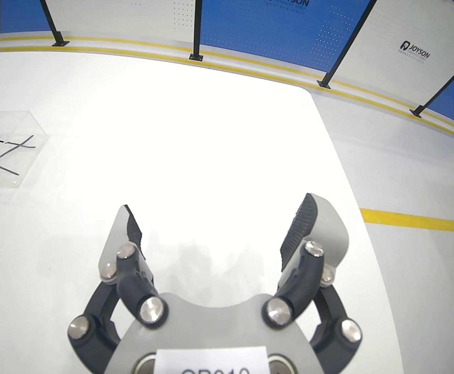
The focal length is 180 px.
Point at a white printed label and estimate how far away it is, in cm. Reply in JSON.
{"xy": [248, 360], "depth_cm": 4.7}
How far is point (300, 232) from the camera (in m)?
0.09
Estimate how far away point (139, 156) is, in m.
0.25
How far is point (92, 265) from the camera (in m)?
0.16
